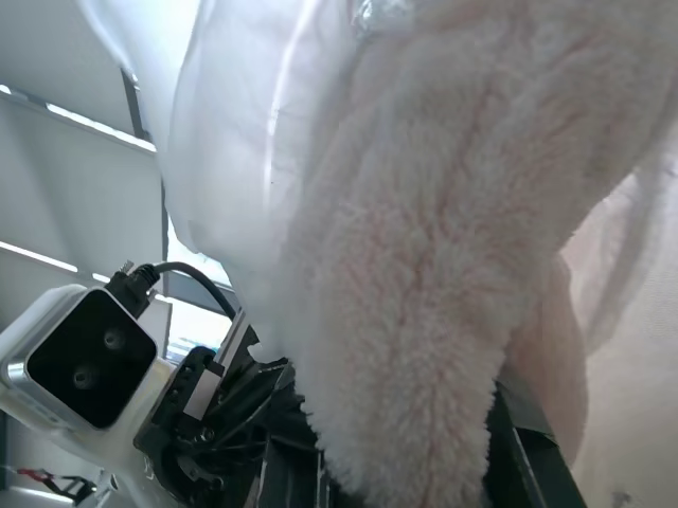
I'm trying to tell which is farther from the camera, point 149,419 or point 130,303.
point 130,303
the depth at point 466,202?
5.5 cm
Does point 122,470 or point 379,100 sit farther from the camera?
point 122,470
